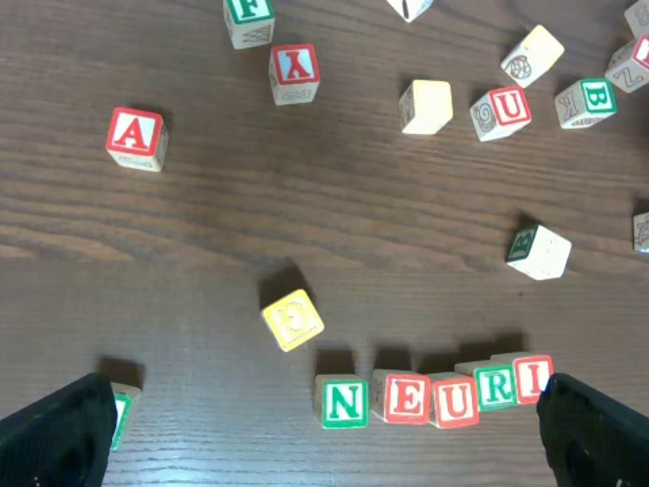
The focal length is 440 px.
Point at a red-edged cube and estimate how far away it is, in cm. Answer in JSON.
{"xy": [138, 135], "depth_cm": 27.7}
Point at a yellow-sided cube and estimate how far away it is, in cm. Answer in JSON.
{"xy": [291, 317], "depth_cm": 27.9}
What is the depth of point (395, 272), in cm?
32.8
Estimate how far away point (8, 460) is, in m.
0.067
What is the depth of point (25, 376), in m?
0.272
